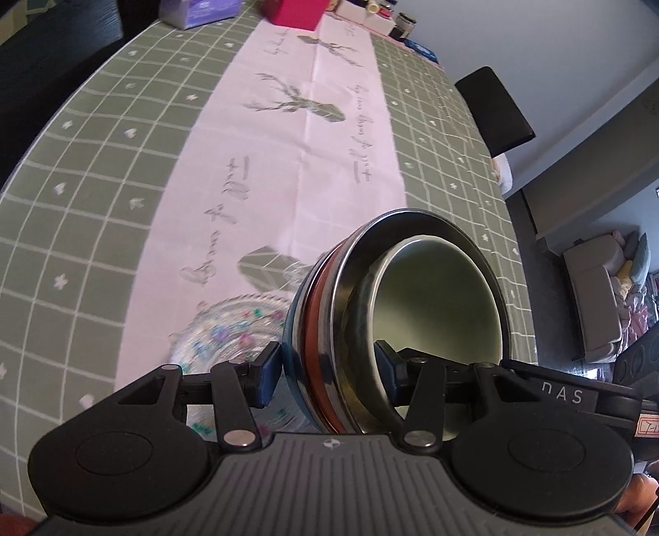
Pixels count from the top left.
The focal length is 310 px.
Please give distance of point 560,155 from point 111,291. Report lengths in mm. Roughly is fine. 1776mm
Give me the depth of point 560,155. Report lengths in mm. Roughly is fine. 1158mm
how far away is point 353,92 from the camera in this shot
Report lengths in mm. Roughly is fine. 485mm
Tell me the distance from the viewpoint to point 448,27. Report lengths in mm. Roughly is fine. 751mm
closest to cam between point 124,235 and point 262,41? point 124,235
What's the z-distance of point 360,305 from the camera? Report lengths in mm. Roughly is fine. 118mm
